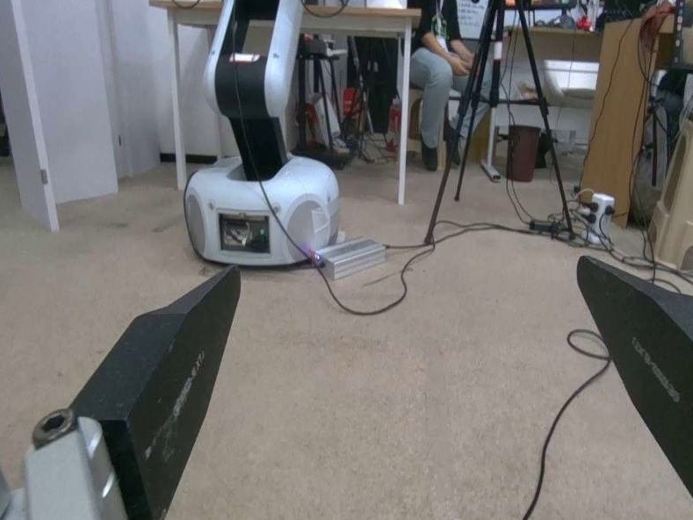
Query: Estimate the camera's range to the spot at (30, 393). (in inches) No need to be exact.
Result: Roughly 36 in from the viewpoint.
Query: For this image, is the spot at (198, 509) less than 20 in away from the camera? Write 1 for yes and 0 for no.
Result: 0
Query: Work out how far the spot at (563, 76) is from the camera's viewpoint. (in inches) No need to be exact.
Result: The spot at (563, 76) sits about 106 in away.
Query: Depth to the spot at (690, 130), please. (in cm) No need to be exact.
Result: The spot at (690, 130) sits about 147 cm away.
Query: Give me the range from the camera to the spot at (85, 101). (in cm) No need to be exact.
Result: About 198 cm.
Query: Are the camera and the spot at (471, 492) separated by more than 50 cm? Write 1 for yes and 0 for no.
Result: 1
